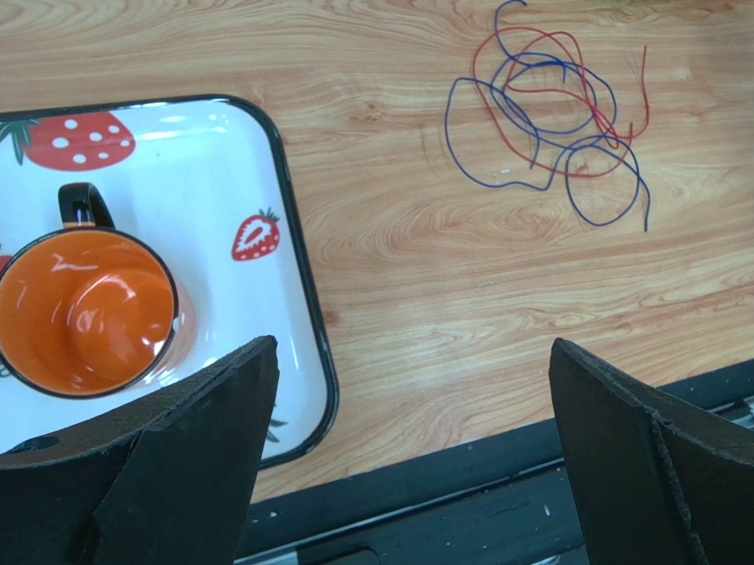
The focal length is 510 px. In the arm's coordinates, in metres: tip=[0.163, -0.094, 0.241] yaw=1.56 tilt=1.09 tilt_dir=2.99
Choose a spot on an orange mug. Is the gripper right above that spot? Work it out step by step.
Orange mug: at (83, 309)
Going straight down, the gripper lands at: (333, 373)
Error right in the picture ≈ -0.162 m
Error up in the picture ≈ 0.037 m
Picture right, in the arm's axes = (cos(yaw), sin(yaw)) = (cos(1.56), sin(1.56)) = (0.011, 1.000)
Picture up, in the arm's axes = (-sin(yaw), cos(yaw)) = (-1.000, 0.011)
Move = error right * picture right + error up * picture up = -0.162 * (0.011, 1.000) + 0.037 * (-1.000, 0.011) = (-0.039, -0.162) m
New position = tip + move = (0.163, -0.094) + (-0.039, -0.162) = (0.124, -0.256) m
Length of the move = sqrt((-0.039)^2 + (-0.162)^2) = 0.167 m
Lined up (within 0.02 m)? 0.167 >= 0.02, so no
